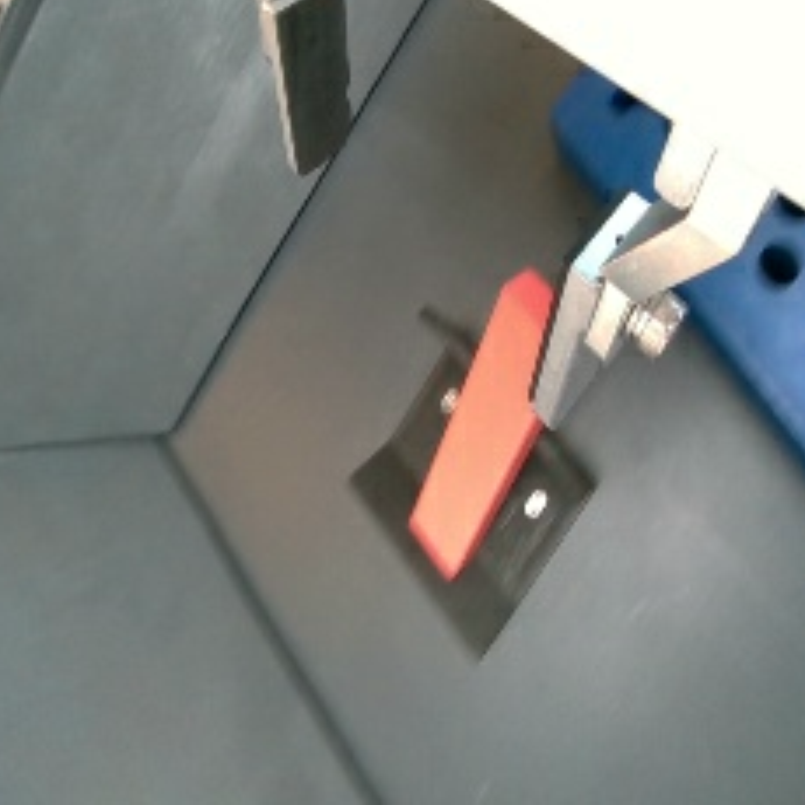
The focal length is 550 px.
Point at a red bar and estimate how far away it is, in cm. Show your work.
Location: (495, 428)
Opposite edges: (457, 411), (535, 442)
Size in pixels = √((535 − 457)² + (442 − 411)²) = 84 px
True size ≈ 4.4 cm
Depth = focal length × true size / size in pixels = 550 × 4.4 / 84 = 28.8 cm
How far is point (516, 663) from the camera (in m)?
0.351
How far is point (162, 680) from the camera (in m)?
0.385
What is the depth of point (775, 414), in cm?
27.6
